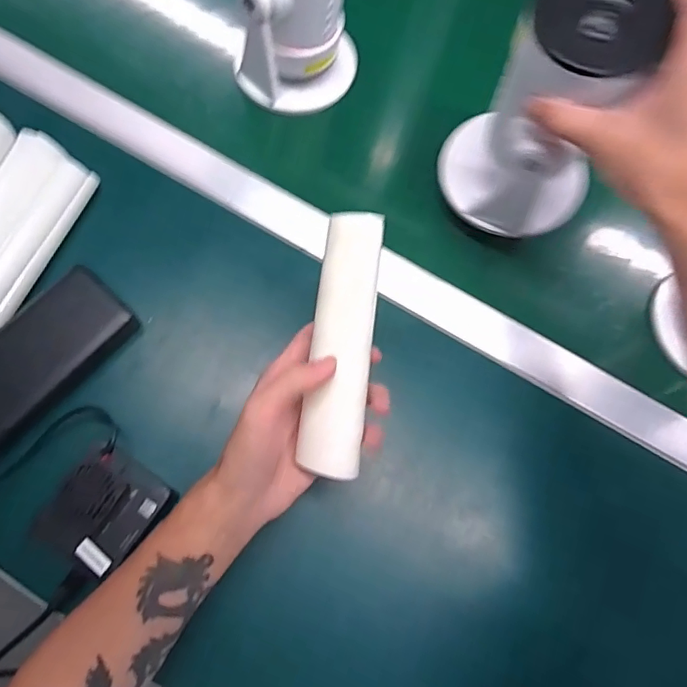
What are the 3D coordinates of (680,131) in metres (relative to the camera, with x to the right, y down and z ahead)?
(0.181, -0.115, 0.294)

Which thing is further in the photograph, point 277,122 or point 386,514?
point 277,122

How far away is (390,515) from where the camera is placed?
1.354ft

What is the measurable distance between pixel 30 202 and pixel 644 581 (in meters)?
0.565

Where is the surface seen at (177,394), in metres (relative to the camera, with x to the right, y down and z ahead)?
(-0.142, 0.043, 0.439)

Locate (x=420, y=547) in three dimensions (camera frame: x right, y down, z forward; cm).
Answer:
(5.8, 15.6, 41.1)

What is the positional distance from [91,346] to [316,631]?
276 millimetres

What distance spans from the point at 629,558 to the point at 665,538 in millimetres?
30

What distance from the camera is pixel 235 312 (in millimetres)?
462

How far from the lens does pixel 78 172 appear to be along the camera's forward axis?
0.444m

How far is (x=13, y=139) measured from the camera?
0.432m

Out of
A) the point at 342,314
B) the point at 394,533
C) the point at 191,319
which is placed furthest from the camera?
the point at 191,319

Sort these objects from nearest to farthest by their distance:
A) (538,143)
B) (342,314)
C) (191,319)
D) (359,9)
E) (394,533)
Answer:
(342,314) < (538,143) < (394,533) < (191,319) < (359,9)

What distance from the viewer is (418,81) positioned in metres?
0.929

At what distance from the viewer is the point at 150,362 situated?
1.421ft

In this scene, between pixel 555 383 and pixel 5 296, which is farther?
pixel 555 383

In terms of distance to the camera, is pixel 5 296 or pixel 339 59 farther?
pixel 339 59

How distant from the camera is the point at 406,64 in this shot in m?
0.854

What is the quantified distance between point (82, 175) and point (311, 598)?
39.8 centimetres

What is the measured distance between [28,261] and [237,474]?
26.9 centimetres

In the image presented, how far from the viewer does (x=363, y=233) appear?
320 mm

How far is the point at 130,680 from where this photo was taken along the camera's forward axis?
327 millimetres

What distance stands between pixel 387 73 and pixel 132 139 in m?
0.493
